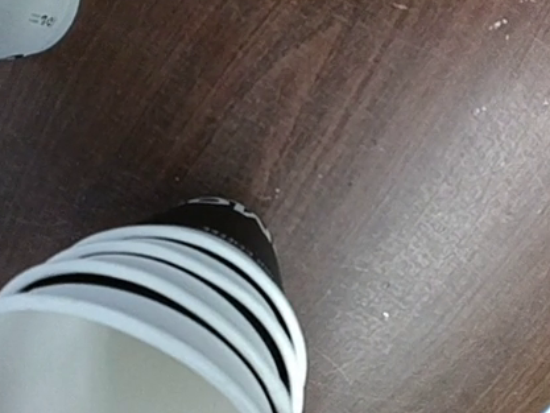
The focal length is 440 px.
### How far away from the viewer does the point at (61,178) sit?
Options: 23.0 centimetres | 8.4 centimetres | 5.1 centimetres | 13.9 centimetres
23.0 centimetres

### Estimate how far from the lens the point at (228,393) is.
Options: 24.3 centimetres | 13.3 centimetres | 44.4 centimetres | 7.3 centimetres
7.3 centimetres

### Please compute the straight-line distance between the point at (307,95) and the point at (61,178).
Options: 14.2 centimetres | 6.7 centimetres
14.2 centimetres

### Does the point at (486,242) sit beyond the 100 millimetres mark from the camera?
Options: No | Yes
Yes

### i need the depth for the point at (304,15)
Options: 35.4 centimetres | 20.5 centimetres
20.5 centimetres

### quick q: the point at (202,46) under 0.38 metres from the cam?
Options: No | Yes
Yes

